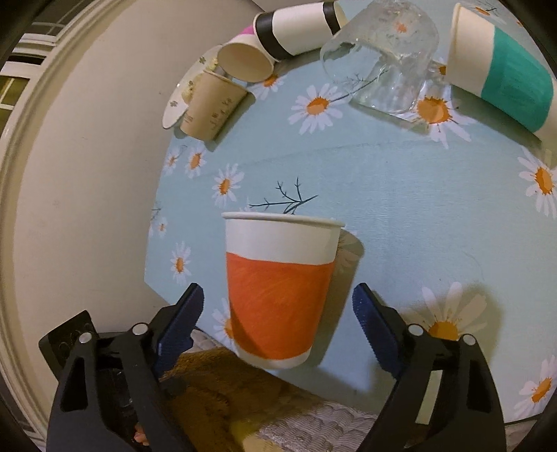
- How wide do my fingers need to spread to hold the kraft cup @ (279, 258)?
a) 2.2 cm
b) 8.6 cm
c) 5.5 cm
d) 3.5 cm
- c
